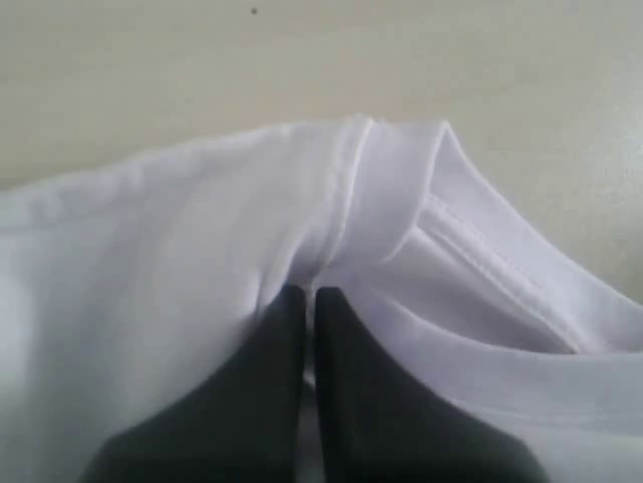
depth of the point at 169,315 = 12.1 centimeters
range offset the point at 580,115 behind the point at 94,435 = 6.2 centimeters
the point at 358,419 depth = 6.9 centimeters
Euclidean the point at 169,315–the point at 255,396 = 5.4 centimeters
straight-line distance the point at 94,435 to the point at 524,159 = 15.0 centimeters
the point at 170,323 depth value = 12.1 centimeters
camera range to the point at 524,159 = 16.8 centimeters
